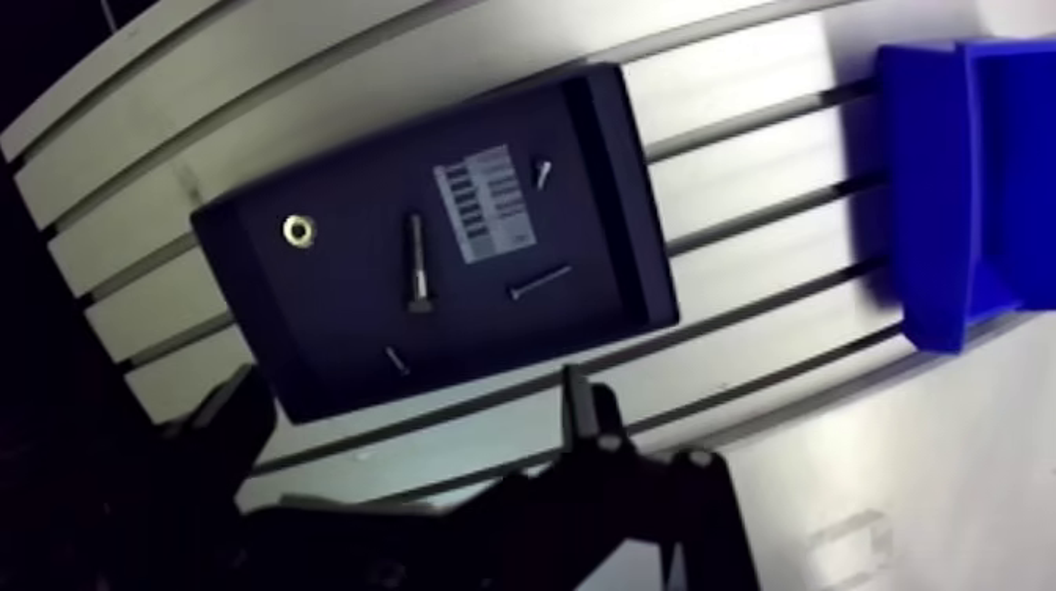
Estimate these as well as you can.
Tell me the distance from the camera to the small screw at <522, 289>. 294 mm
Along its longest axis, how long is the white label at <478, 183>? 49 mm
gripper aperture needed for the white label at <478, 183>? 35 mm
